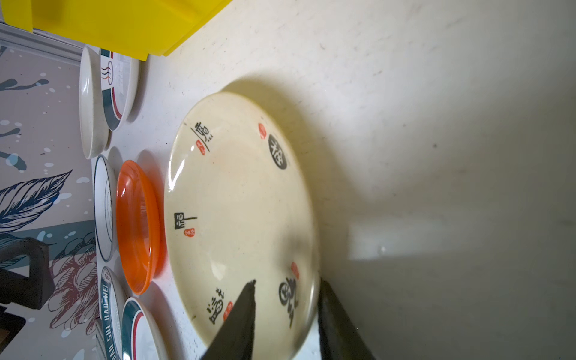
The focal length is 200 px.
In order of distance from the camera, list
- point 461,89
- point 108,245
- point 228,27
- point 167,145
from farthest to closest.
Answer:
point 108,245, point 167,145, point 228,27, point 461,89

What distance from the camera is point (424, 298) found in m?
0.07

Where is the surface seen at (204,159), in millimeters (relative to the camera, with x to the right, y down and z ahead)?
(-59, -12, 146)

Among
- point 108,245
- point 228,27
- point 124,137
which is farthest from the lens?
point 108,245

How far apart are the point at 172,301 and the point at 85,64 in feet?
1.63

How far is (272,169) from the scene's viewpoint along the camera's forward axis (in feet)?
0.34

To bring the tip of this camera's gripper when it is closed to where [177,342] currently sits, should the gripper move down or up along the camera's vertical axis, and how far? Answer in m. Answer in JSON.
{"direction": "down", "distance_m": 0.112}

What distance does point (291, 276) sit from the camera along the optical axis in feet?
0.33

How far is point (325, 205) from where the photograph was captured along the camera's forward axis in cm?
9.3

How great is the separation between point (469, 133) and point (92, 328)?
3.044ft

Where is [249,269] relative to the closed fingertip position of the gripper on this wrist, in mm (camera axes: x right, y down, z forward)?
(-22, 3, 31)

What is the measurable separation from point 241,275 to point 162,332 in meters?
0.20

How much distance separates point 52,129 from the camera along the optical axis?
0.56 meters

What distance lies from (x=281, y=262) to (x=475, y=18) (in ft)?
0.37

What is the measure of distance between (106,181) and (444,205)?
53.5 centimetres

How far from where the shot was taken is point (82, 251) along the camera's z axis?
591mm

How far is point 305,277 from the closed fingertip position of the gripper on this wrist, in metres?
0.01

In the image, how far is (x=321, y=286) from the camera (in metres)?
0.09

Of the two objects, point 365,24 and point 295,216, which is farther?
point 295,216

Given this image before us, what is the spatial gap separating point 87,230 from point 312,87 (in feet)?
2.67

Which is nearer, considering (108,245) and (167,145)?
(167,145)

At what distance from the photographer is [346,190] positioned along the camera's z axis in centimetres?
8.6

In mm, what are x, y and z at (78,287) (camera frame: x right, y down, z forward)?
(-598, 296, 579)

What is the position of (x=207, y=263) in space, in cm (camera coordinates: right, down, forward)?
(-6.1, 6.3, 15.5)

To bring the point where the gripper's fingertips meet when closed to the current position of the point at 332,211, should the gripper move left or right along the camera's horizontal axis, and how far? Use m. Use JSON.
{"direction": "right", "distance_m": 0.022}

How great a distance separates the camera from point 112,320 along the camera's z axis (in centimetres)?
39.9

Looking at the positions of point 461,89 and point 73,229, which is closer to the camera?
point 461,89
